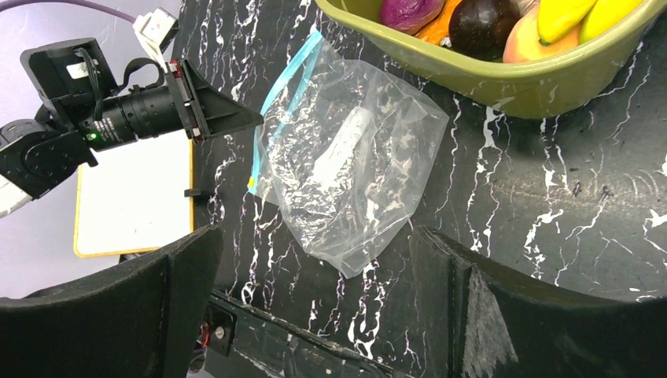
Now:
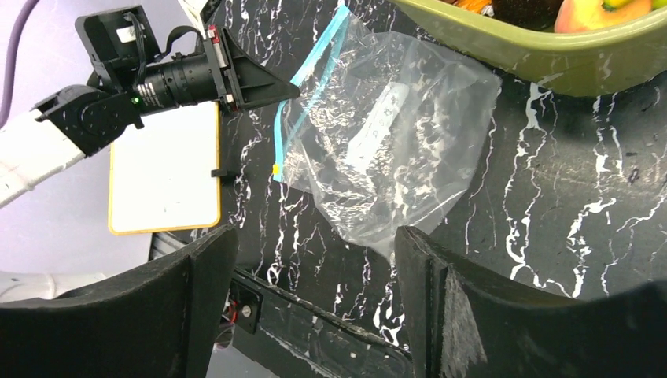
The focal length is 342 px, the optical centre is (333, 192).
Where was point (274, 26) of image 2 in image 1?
[249, 50]
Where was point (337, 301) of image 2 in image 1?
[312, 317]
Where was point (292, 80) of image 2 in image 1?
[265, 101]
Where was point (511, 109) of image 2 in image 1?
[470, 129]
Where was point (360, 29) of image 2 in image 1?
[331, 55]
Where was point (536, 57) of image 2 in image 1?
[488, 84]
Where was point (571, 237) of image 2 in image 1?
[527, 246]
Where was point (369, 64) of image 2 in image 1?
[338, 87]
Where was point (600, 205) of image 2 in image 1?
[550, 215]
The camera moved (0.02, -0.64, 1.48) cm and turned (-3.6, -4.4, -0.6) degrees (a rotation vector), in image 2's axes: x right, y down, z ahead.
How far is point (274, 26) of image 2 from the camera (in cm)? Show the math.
In image 1: (249, 50)
Lens distortion: small
Without the rotation = (249, 50) rotated by (3.6, 4.4, 0.6) degrees = (276, 26)
Parallax in x = 276 − 274 = 2 px, too small to triangulate
Depth by eye ≈ 59.8 cm
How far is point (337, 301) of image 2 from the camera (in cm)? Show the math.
In image 1: (312, 317)
Lens distortion: small
Without the rotation = (312, 317) rotated by (3.6, 4.4, 0.6) degrees = (337, 293)
Parallax in y = 293 − 301 = -8 px, too small to triangulate
Depth by eye ≈ 46.6 cm
